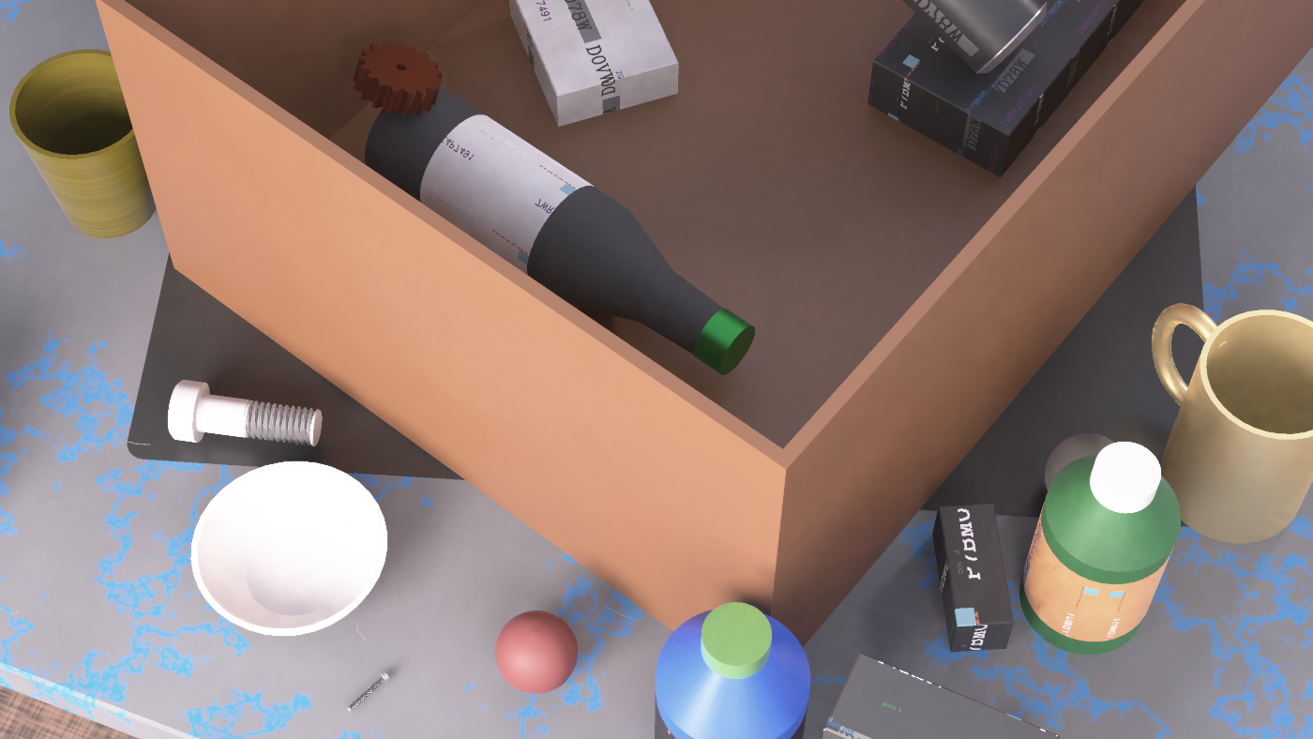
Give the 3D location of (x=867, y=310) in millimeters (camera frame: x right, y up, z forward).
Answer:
(113, 31, 1249)

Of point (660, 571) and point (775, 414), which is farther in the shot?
point (775, 414)

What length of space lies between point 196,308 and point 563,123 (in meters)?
0.229

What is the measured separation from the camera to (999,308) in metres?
1.088

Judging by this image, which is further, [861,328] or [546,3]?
[546,3]

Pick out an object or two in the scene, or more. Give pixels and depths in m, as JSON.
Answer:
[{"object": "bolt", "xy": [237, 417], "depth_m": 1.186}, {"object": "bowl", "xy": [289, 548], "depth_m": 1.170}]

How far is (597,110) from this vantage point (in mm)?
1313

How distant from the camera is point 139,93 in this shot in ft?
3.689

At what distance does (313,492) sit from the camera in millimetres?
1172

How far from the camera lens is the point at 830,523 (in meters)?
1.055

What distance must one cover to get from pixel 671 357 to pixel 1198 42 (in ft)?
1.031

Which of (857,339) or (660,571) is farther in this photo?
(857,339)

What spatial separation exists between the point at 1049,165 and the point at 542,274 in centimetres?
30.1

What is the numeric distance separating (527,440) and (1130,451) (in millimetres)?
279

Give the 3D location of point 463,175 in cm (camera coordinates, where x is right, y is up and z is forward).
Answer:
(-10.1, 10.2, 122.7)

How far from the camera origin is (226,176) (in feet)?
3.690

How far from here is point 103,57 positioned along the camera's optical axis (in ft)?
4.055

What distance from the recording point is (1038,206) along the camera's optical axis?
3.421 feet
